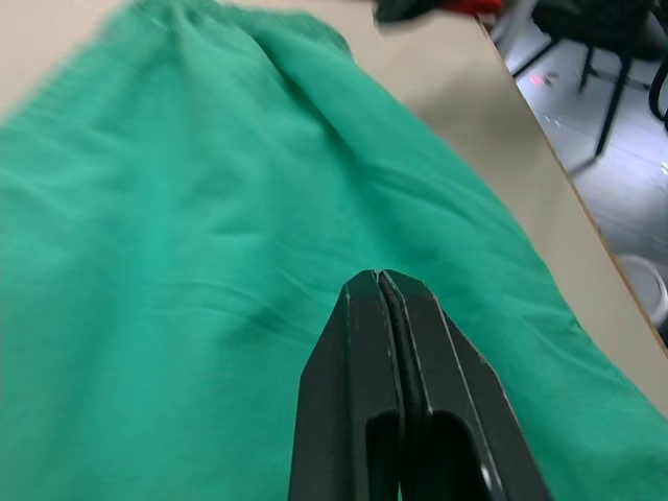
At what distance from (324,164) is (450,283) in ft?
0.237

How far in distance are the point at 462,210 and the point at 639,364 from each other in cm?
8.9

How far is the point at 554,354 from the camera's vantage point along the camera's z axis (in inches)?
4.43

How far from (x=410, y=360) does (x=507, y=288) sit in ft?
0.227

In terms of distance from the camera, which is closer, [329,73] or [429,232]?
[429,232]

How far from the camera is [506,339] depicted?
4.43 inches

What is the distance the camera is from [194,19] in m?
0.238

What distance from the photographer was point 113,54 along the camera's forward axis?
214 millimetres

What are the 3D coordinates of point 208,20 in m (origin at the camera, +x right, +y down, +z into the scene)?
(-0.074, -0.136, 0.239)

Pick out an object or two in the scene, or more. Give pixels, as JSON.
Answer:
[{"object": "shorts", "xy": [208, 261]}]

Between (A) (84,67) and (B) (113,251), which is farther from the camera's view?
(A) (84,67)

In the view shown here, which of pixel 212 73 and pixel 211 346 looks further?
pixel 212 73

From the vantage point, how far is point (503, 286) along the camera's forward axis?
0.121m

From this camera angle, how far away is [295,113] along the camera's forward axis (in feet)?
0.609

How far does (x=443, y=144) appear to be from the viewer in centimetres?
16.2

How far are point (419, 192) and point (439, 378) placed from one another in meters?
0.093

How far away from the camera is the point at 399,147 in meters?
0.156

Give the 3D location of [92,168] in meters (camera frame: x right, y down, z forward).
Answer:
(-0.097, -0.033, 0.163)
